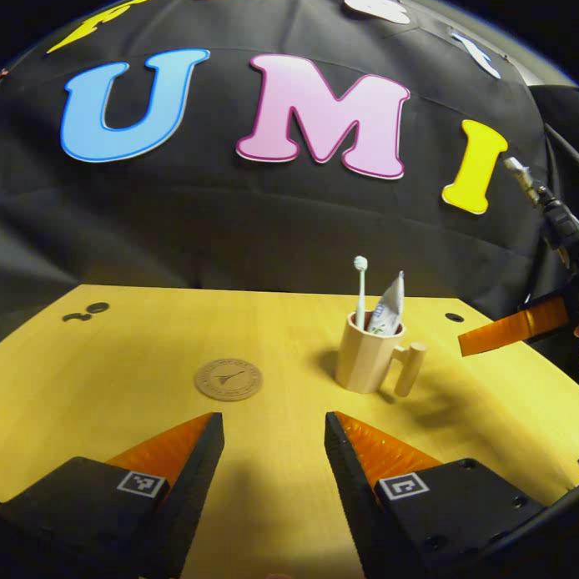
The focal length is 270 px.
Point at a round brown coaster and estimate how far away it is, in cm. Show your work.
Location: (229, 380)
Edges: (193, 380), (263, 380)
Size in the image = 263 - 193 = 70 px
True size ~ 9.0 cm
Distance = focal length * true size / size in the image = 270 * 9.0 / 70 = 34.7 cm
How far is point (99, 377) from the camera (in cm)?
28.7
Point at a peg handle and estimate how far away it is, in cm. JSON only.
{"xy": [410, 370], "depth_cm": 26.5}
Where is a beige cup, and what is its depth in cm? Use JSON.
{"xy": [365, 359], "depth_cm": 29.0}
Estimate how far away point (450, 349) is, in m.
0.431
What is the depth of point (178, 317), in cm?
47.3
